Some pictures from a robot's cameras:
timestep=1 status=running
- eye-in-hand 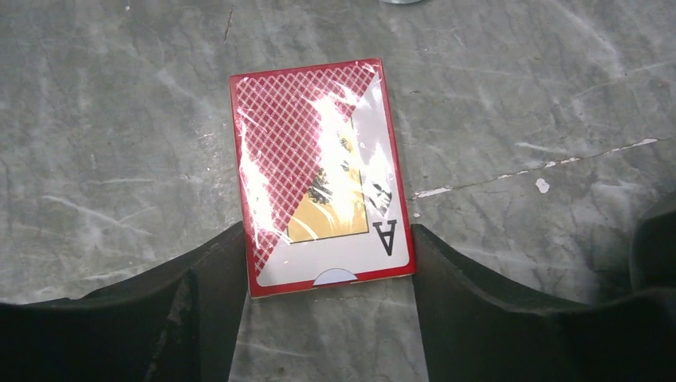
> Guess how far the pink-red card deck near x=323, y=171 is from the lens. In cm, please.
The pink-red card deck near x=323, y=171 sits 13.7 cm from the camera.
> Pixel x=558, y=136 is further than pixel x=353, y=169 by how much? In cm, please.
Seen from the camera, pixel x=558, y=136 lies further off than pixel x=353, y=169 by about 2.6 cm.
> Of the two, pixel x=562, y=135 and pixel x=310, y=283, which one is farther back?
For pixel x=562, y=135 versus pixel x=310, y=283, the deeper object is pixel x=562, y=135.
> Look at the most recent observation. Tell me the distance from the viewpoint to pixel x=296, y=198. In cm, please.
The camera is separated from pixel x=296, y=198 by 13.5 cm.
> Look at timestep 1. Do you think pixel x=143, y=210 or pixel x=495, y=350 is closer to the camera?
Of pixel x=143, y=210 and pixel x=495, y=350, nearest the camera position is pixel x=495, y=350.
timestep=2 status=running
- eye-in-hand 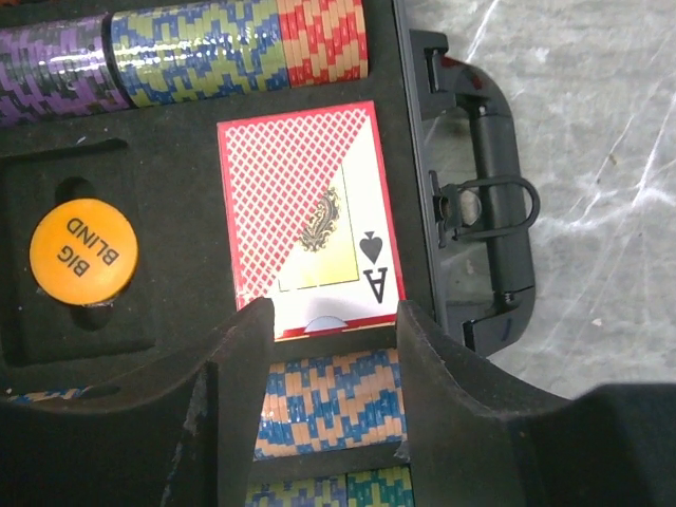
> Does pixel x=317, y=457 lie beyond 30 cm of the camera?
no
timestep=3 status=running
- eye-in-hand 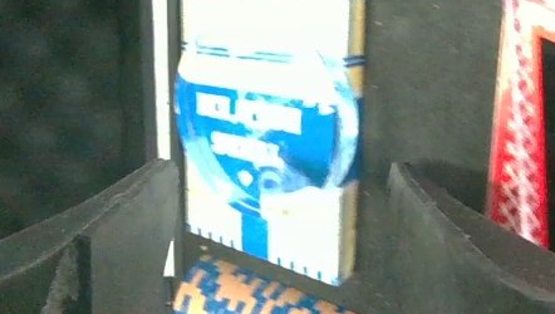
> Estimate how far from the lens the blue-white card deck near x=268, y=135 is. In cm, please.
The blue-white card deck near x=268, y=135 appears at a camera distance of 17.1 cm.
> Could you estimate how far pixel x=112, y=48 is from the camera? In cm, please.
The camera sees pixel x=112, y=48 at a depth of 20.7 cm.
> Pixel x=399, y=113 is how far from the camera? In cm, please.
The range from the camera to pixel x=399, y=113 is 15.2 cm.
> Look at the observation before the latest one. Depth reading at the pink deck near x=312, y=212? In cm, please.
The depth of the pink deck near x=312, y=212 is 18.7 cm.
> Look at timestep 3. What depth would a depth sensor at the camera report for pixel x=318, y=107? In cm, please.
Along the camera's viewing axis, pixel x=318, y=107 is 15.8 cm out.
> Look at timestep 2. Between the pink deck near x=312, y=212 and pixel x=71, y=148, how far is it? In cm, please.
The 3D distance between pixel x=71, y=148 and the pink deck near x=312, y=212 comes to 10.9 cm.
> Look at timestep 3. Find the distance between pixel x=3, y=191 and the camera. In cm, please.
Pixel x=3, y=191 lies at roughly 19.7 cm from the camera.
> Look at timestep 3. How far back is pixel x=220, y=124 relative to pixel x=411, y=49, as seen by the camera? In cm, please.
The distance from the camera to pixel x=220, y=124 exceeds that to pixel x=411, y=49 by 3.8 cm.
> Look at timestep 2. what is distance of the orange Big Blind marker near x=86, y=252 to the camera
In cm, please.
The camera is separated from the orange Big Blind marker near x=86, y=252 by 21.1 cm.
